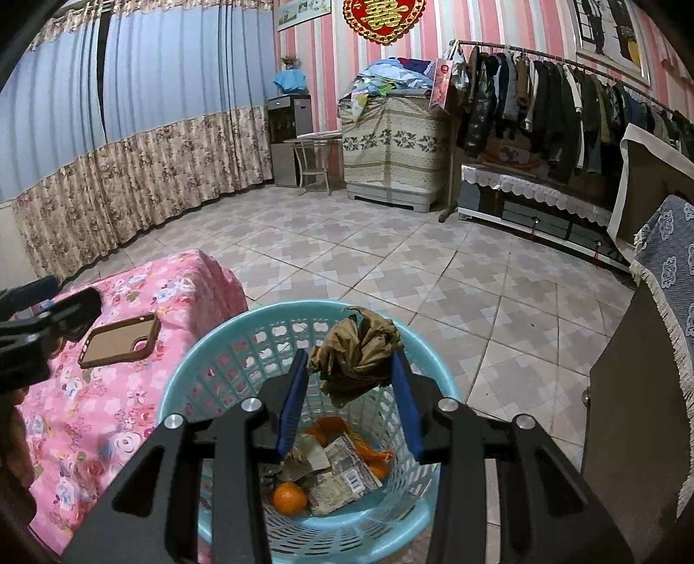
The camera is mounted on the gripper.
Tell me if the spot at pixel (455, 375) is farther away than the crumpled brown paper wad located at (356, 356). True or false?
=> true
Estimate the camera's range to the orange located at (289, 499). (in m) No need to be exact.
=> 0.26
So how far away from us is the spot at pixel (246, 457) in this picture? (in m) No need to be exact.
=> 0.05
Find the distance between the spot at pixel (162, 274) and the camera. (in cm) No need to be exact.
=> 40
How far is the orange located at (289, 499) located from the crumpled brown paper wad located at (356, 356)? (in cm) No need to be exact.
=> 29
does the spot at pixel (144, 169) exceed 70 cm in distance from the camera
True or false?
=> true
